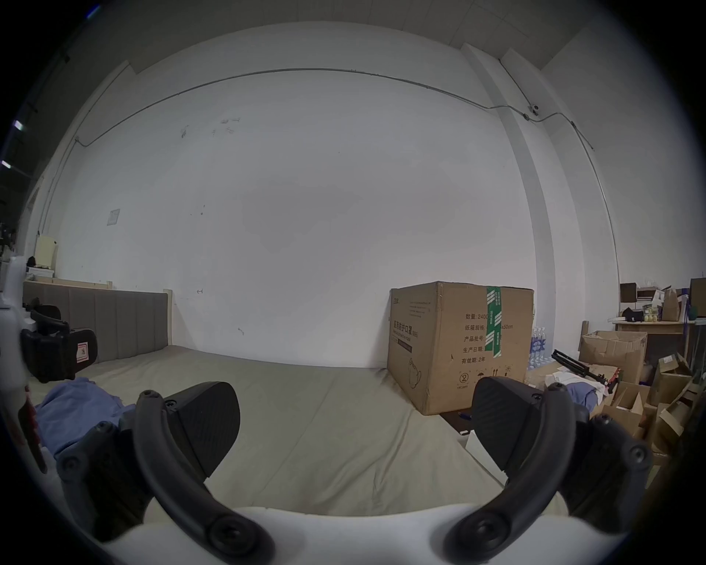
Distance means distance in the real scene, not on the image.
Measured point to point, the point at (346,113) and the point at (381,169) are 0.7m apart.
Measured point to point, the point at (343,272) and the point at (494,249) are 1.2m apart.
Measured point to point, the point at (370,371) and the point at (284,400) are 0.6m apart.
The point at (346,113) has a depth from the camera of 1.4m.
